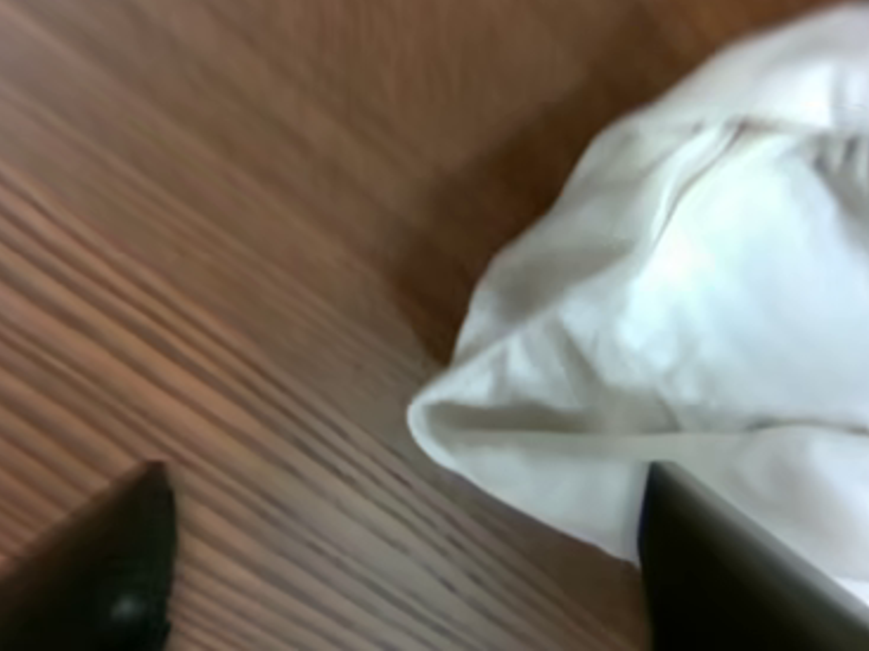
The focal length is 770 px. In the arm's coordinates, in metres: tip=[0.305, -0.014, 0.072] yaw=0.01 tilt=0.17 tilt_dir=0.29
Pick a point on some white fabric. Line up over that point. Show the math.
White fabric: at (825, 304)
Going straight down, the gripper lands at: (347, 222)
Error right in the image ≈ 0.108 m
Error up in the image ≈ -0.017 m
Image right, in the arm's axes = (cos(yaw), sin(yaw)) = (cos(0.01), sin(0.01)) = (1.000, 0.010)
Image up, in the arm's axes = (-sin(yaw), cos(yaw)) = (-0.010, 1.000)
Move = error right × image right + error up × image up = 0.108 × (1.000, 0.010) + (-0.017) × (-0.010, 1.000) = (0.108, -0.016) m
Goal = tip + move = (0.305, -0.014) + (0.108, -0.016) = (0.413, -0.030) m
Distance to move = √(0.108² + (-0.016)²) = 0.109 m
Already lined up (within 0.02 m)? 0.109 ≥ 0.02, so no
